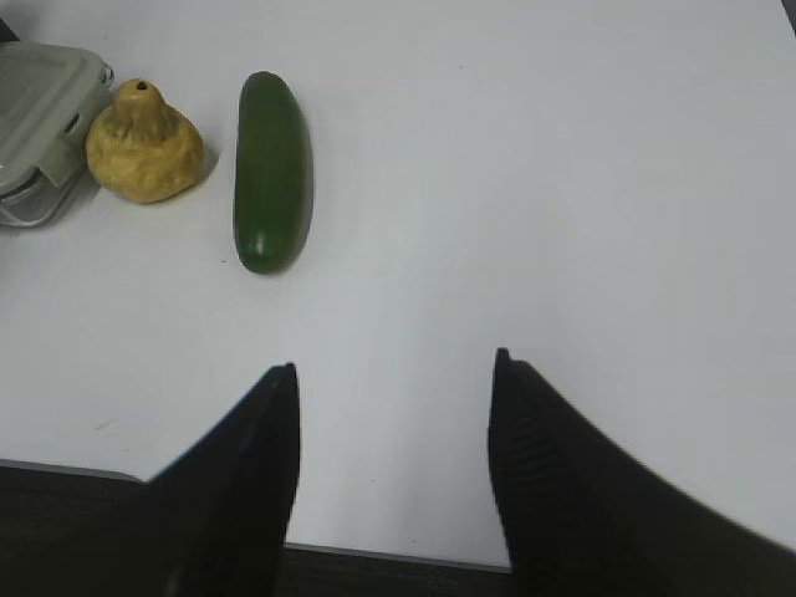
<question>The cucumber at (270,168) within 640 millimeters of the fingers' ends?</question>
<answer>yep</answer>
